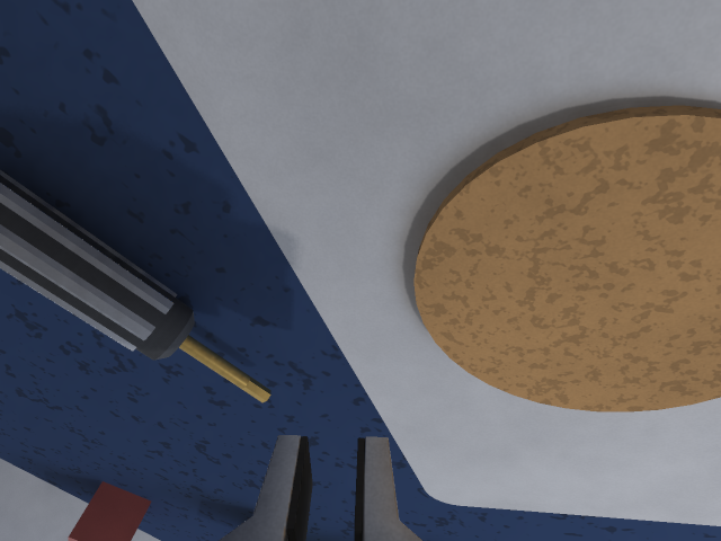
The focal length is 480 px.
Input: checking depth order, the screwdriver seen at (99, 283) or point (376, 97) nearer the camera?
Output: Point (376, 97).
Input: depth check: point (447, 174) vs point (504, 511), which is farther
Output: Point (504, 511).
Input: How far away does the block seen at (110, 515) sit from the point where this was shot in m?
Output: 0.320 m.
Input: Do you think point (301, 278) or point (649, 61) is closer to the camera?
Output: Point (649, 61).
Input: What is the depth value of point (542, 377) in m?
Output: 0.141 m.
